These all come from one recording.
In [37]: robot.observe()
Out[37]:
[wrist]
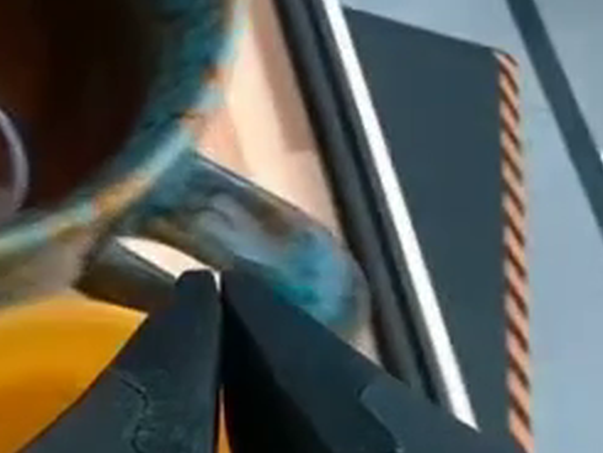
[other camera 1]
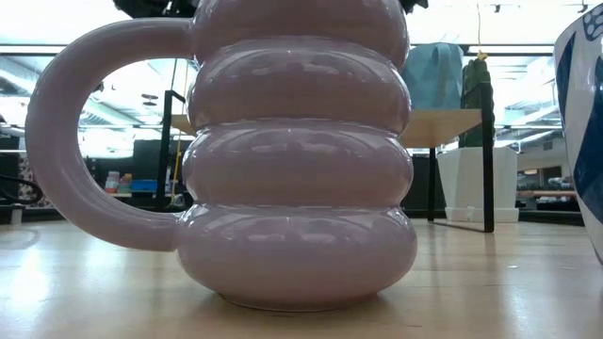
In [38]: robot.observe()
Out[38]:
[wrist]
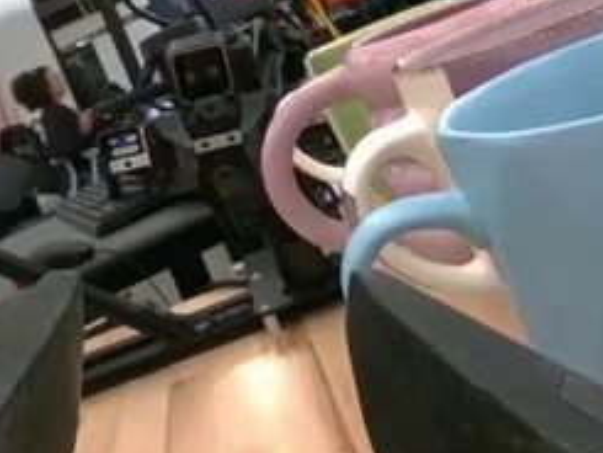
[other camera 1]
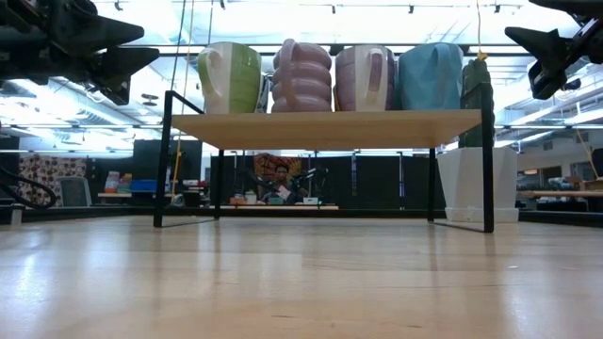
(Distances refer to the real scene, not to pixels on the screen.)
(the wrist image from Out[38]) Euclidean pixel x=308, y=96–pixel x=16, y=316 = 0.29 meters
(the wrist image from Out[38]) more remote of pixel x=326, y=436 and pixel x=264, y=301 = pixel x=264, y=301
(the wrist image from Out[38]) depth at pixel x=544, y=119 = 0.21 meters
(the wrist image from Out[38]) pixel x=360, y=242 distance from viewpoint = 0.18 meters
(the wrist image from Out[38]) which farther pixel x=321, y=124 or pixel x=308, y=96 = pixel x=321, y=124
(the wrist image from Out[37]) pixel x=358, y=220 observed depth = 0.40 meters
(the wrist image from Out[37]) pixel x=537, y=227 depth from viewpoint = 1.57 meters
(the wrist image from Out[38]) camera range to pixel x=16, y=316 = 0.09 meters
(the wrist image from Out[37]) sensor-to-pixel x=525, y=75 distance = 1.67 meters
